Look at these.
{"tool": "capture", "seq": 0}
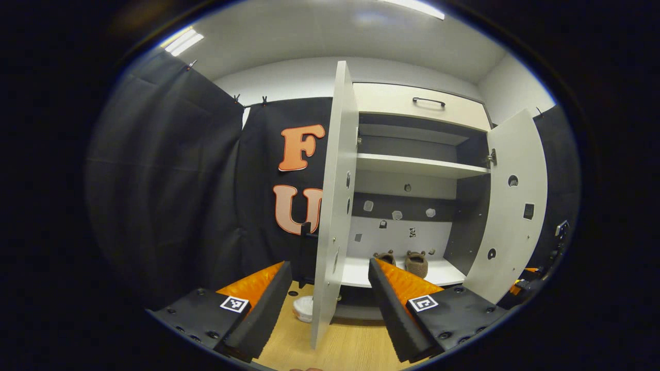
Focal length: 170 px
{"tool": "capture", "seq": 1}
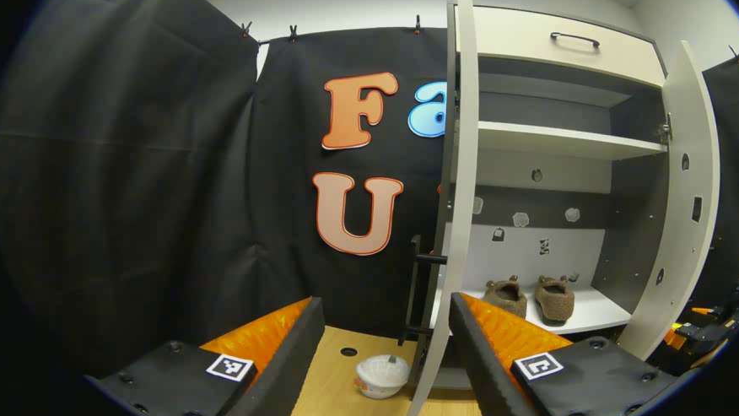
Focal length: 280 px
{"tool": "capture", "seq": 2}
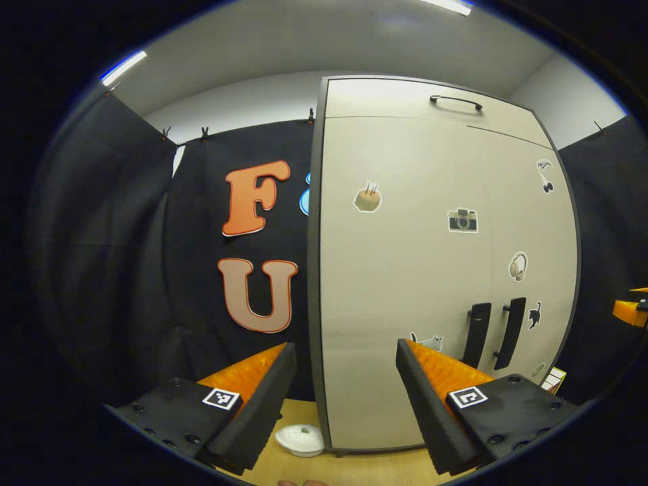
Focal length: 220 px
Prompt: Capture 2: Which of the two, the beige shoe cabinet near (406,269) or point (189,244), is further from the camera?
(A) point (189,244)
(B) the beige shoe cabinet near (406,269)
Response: (A) point (189,244)

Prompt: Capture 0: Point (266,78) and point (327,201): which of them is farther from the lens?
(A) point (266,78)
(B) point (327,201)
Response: (A) point (266,78)

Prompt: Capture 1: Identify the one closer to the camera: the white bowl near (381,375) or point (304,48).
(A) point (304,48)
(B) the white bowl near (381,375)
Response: (B) the white bowl near (381,375)

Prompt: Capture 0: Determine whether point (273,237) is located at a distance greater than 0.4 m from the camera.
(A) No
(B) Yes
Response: (B) Yes

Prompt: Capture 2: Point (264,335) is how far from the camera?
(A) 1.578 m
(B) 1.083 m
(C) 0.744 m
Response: (C) 0.744 m

